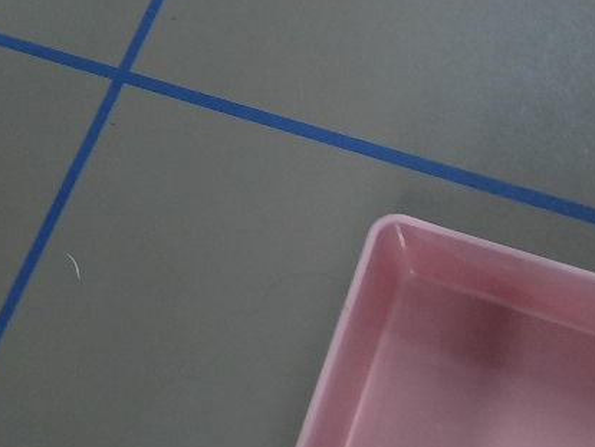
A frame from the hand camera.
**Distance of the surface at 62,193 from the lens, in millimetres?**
500 mm.

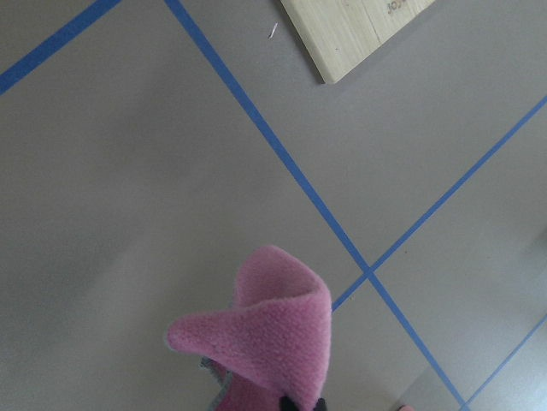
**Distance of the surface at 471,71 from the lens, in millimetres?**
468 mm.

